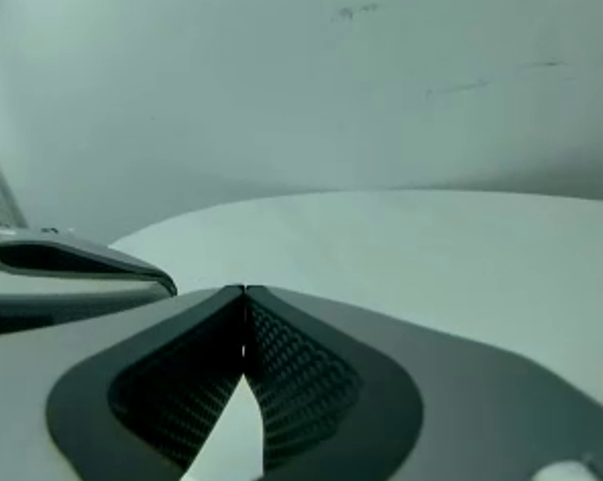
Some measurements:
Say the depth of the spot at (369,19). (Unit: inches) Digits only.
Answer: 14.7
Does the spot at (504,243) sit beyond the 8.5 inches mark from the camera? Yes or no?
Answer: Yes.
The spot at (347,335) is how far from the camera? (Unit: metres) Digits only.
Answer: 0.084
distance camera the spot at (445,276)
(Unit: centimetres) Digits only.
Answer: 35.4
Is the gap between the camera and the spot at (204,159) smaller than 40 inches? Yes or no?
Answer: Yes.
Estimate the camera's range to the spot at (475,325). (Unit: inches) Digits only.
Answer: 11.5
